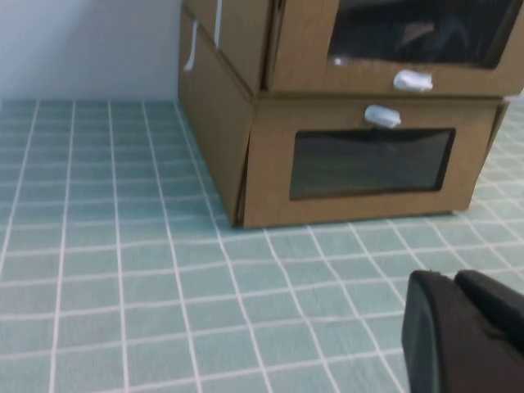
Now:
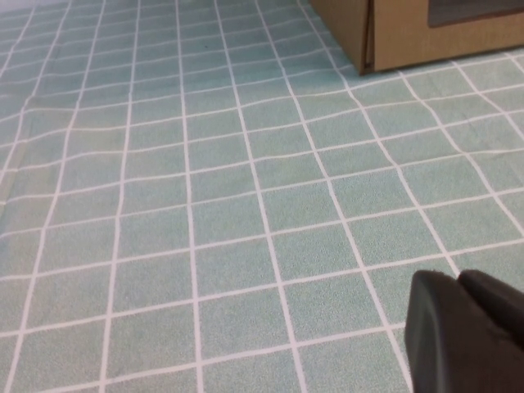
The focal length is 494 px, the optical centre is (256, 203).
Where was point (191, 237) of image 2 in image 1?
[52, 388]
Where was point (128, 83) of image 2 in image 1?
[10, 204]
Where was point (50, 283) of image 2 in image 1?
out of view
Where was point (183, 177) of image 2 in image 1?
[52, 319]
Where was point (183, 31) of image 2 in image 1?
[75, 154]
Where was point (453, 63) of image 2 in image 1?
[308, 227]
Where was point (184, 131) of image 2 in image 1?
[60, 266]
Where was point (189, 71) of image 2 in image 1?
[75, 200]
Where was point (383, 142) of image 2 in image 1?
[242, 298]
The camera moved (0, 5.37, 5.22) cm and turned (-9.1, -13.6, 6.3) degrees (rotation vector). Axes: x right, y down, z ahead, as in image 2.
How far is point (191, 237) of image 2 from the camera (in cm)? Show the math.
In image 1: (52, 388)
Lens distortion: small
Without the rotation = (52, 388) rotated by (9.1, 13.6, -6.3) degrees = (200, 307)
Parallax in y = 307 - 237 = 70 px
Pixels from centre = 307 - 203 = 104 px
Depth = (focal length * move down - pixels from centre * move ahead) / parallax = (494 * 5.37 - 104 * 5.22) / 70 = (2652.78 - 542.88) / 70 = 2109.9 / 70 = 30.1 cm
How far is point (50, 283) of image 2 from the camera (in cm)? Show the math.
In image 1: out of view, so can't triangulate
Estimated depth ~ 29.1 cm
